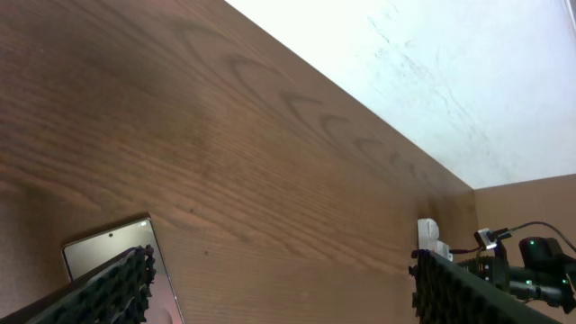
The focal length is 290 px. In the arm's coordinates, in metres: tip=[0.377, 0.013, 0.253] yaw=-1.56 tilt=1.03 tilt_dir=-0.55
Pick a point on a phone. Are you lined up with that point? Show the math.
Phone: at (91, 251)
Going straight down, the gripper lands at: (106, 267)
Error right in the image ≈ -0.017 m
Error up in the image ≈ 0.013 m
Image right, in the arm's axes = (cos(yaw), sin(yaw)) = (cos(-1.56), sin(-1.56)) = (0.011, -1.000)
Image up, in the arm's axes = (-sin(yaw), cos(yaw)) = (1.000, 0.011)
Move = error right · image right + error up · image up = -0.017 · (0.011, -1.000) + 0.013 · (1.000, 0.011) = (0.013, 0.017) m
New position = tip + move = (0.377, 0.013) + (0.013, 0.017) = (0.390, 0.030) m
Distance to move = √(0.013² + 0.017²) = 0.021 m
Lined up (within 0.02 m)? 0.021 ≥ 0.02, so no
